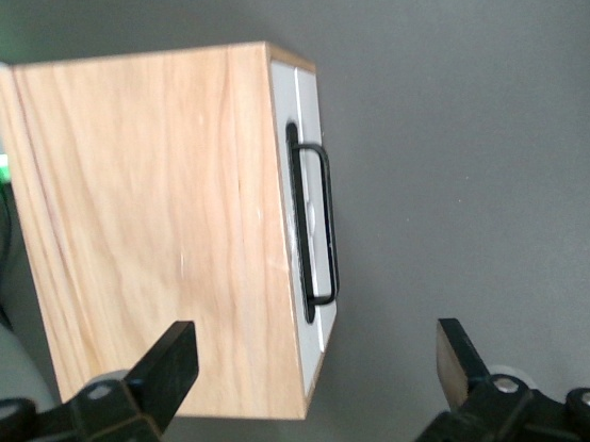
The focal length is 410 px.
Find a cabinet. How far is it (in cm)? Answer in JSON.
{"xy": [149, 241], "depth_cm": 37.3}
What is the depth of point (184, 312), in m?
0.383
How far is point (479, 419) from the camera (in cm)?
8.9
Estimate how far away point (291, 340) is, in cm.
37.7
